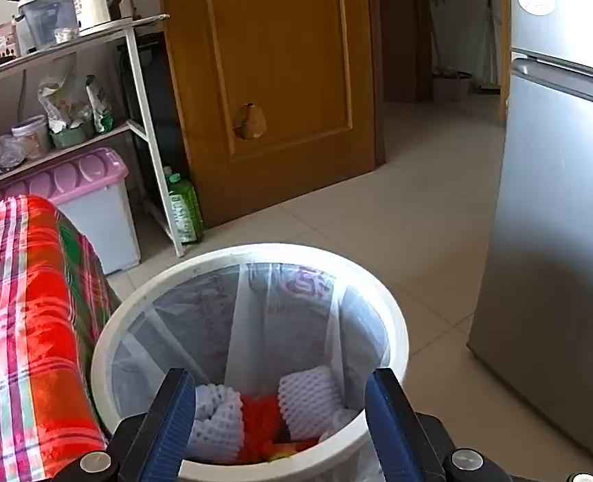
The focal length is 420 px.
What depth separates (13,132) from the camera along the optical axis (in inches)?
43.25

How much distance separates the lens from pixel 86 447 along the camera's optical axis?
0.613 feet

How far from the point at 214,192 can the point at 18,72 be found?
0.829 metres

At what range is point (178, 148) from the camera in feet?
4.279

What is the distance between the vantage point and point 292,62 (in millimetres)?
1337

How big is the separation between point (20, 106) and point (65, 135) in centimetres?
25.5

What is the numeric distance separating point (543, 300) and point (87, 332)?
2.156ft

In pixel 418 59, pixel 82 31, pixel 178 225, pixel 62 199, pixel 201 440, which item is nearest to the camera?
pixel 201 440

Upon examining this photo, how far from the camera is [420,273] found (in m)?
1.137

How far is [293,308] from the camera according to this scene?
41.6 centimetres

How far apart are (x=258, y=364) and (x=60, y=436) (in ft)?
0.858

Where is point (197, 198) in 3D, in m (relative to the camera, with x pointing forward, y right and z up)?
(1.352, -0.320, 0.141)

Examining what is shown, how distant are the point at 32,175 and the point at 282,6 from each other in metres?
0.988

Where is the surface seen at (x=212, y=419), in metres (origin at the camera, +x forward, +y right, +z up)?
(0.333, -0.071, -0.151)

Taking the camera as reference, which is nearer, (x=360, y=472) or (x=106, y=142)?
(x=360, y=472)

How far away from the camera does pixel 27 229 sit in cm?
41.0

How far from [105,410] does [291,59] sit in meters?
1.308

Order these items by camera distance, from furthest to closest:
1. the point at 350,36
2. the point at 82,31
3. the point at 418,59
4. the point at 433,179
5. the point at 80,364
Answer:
the point at 418,59 > the point at 433,179 > the point at 350,36 > the point at 82,31 > the point at 80,364

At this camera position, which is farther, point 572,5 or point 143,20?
point 143,20

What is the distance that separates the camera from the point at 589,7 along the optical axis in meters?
0.385

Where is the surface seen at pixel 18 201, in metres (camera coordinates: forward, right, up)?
(0.483, -0.372, 0.061)

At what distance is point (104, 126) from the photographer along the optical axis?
1.245 m

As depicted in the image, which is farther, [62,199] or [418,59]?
[418,59]
